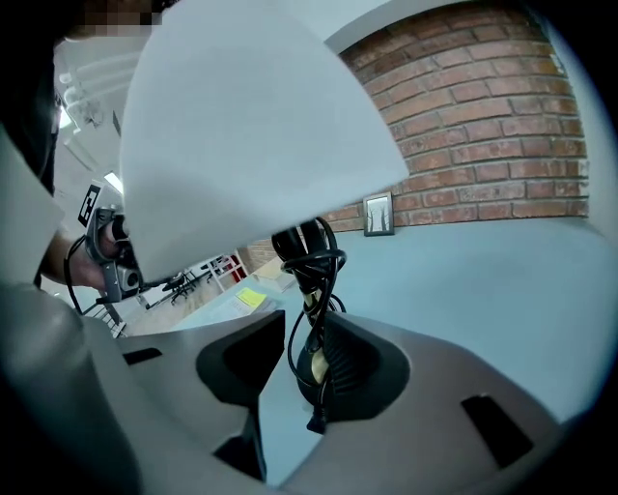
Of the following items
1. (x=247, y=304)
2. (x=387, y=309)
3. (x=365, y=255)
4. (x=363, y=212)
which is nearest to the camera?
(x=387, y=309)

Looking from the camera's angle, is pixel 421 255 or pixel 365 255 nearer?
pixel 421 255

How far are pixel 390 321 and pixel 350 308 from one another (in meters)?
0.085

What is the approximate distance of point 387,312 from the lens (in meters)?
0.236

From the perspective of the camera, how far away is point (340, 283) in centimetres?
36.4

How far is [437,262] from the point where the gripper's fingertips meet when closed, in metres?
0.352

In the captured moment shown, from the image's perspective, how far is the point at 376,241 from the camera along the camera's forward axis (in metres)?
0.483

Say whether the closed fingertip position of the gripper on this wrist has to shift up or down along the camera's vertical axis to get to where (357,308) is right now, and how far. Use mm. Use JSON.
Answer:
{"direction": "down", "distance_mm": 77}

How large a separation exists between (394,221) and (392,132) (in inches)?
12.45

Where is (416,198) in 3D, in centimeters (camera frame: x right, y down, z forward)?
(36.6, -15.6, 42.1)

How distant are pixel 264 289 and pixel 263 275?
51mm

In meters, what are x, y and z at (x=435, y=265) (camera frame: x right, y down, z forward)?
(0.291, 0.048, 0.273)

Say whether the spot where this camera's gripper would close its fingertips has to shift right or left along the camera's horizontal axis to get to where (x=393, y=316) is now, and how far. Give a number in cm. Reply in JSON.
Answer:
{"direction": "right", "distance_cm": 15.6}

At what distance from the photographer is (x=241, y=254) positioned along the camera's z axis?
82.74 inches

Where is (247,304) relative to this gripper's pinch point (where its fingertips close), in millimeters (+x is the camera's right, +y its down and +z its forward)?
(-170, 118, 276)

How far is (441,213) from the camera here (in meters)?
0.382

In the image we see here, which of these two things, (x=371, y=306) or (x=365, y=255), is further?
(x=365, y=255)

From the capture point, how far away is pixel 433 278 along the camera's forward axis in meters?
0.248

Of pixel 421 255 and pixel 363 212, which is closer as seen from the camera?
pixel 421 255

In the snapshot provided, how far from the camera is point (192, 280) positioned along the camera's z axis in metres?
2.910

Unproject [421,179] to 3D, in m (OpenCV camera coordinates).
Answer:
(0.365, -0.212, 0.383)

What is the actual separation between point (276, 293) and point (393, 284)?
0.306m

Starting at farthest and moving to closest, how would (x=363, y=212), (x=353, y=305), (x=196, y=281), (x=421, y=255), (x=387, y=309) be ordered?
(x=196, y=281)
(x=363, y=212)
(x=421, y=255)
(x=353, y=305)
(x=387, y=309)

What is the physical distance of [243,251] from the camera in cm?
195.5

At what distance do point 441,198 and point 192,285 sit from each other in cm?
424.7

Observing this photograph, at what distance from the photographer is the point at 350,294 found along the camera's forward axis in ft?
1.043

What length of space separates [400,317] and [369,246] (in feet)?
0.955
